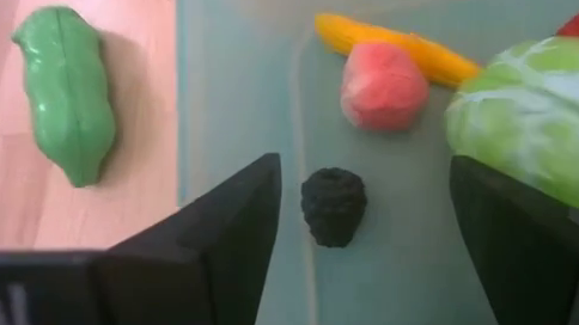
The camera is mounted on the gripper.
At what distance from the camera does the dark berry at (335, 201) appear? 12.9 cm
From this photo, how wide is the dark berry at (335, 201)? 2.2 cm
